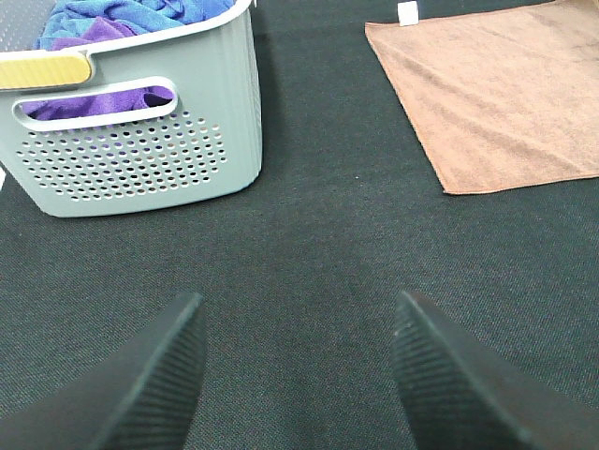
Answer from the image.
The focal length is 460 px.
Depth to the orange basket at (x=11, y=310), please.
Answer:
I'd need a view that shows the orange basket, and this one doesn't.
